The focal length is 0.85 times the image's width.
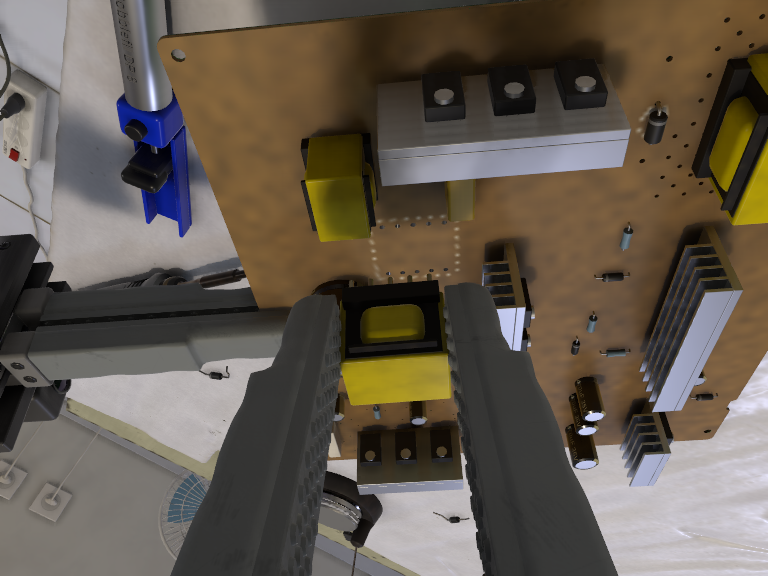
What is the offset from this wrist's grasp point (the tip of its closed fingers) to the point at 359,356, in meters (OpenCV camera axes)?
(-0.008, 0.009, -0.009)

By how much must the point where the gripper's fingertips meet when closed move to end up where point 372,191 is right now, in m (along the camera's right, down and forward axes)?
(-0.005, -0.035, 0.017)

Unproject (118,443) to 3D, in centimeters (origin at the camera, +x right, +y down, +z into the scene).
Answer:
(-83.2, 48.7, 205.5)

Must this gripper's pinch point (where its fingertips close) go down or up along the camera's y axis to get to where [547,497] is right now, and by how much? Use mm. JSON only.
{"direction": "down", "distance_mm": 21}

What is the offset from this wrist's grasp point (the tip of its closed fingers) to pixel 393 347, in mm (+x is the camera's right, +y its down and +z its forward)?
(0, 6, -10)

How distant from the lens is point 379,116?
166 millimetres

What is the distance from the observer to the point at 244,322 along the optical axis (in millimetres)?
246

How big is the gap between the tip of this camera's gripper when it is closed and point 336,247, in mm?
63

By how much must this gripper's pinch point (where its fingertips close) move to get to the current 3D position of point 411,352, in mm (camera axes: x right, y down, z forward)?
(4, 8, -10)

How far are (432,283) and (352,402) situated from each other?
0.125ft

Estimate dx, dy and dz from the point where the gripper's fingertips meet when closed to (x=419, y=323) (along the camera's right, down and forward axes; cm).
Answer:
(0.6, 0.1, -0.7)

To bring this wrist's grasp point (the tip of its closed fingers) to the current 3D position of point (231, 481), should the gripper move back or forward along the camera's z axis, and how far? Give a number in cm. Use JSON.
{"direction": "back", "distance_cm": 6.8}

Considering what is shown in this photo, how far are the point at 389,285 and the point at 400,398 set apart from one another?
3.0 cm

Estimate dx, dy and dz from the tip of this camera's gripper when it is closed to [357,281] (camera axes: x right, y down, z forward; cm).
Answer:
(-1.2, -1.0, 7.0)

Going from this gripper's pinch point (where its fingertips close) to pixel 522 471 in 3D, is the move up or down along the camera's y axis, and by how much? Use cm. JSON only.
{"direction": "down", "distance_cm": 1.9}

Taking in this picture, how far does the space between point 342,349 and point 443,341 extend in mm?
25

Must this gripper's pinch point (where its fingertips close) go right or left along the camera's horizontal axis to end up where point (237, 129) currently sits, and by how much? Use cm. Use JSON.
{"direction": "left", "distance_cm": 4.4}

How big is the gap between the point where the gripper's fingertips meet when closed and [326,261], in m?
0.068

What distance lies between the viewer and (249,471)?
0.101 metres

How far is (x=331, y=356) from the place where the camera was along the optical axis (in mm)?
143
